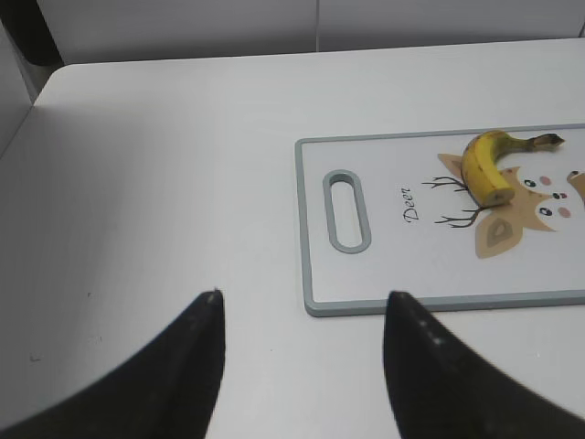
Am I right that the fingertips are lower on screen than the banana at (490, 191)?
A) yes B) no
A
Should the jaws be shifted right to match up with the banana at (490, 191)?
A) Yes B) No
A
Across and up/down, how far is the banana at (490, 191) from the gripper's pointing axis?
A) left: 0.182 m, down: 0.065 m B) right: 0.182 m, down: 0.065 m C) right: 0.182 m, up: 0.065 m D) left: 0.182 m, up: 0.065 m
B
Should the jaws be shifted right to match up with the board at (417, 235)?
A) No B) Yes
B
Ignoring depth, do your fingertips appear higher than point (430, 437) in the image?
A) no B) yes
B
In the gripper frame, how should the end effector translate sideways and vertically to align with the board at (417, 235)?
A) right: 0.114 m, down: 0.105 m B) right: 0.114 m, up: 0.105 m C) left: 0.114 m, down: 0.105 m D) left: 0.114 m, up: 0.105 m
A
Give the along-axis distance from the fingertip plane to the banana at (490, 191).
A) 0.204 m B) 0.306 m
B
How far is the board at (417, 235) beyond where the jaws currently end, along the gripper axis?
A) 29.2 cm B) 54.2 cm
A
